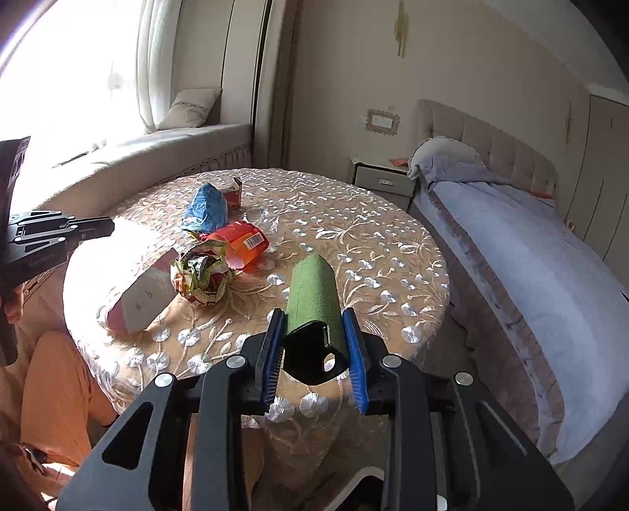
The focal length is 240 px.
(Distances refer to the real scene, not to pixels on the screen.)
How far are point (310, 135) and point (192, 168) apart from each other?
1.262 meters

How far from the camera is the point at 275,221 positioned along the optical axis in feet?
1.467

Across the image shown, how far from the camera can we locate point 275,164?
5.437ft

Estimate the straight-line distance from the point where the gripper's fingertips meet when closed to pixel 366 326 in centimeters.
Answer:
14.6

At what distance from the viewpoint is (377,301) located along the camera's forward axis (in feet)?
0.964

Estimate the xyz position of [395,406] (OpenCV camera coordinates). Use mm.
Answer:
(25, 45, 61)

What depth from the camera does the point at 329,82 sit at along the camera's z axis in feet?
5.046

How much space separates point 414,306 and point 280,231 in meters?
0.251

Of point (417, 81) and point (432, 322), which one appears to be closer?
point (432, 322)

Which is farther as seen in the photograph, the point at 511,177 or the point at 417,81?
the point at 511,177

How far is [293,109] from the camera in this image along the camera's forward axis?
1683 millimetres

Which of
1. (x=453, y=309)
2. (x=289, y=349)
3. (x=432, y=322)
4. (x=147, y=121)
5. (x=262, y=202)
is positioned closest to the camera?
(x=289, y=349)

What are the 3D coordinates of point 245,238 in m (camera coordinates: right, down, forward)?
(-0.091, -0.027, 0.315)

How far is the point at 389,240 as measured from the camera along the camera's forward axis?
0.438 m

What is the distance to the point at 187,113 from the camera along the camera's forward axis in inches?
47.20

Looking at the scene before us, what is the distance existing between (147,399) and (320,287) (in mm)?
102

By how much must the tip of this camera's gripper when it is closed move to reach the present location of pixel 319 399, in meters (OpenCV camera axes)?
(0.003, 0.081, 0.048)

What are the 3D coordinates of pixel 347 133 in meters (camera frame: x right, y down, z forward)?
(0.272, -1.023, 1.774)

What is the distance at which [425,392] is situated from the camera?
0.058 metres

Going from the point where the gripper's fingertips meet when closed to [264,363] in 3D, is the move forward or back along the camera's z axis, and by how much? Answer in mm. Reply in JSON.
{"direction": "back", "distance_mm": 53}

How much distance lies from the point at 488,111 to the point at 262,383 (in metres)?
2.534

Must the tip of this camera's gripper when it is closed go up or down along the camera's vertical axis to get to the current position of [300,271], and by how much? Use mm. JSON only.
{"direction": "up", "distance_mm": 28}

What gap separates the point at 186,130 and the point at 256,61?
2.368 feet

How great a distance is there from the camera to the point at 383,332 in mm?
250

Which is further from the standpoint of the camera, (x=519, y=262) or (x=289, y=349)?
(x=519, y=262)

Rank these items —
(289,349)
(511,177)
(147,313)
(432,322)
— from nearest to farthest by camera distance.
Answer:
(289,349) → (147,313) → (432,322) → (511,177)

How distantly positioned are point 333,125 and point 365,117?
0.894 ft
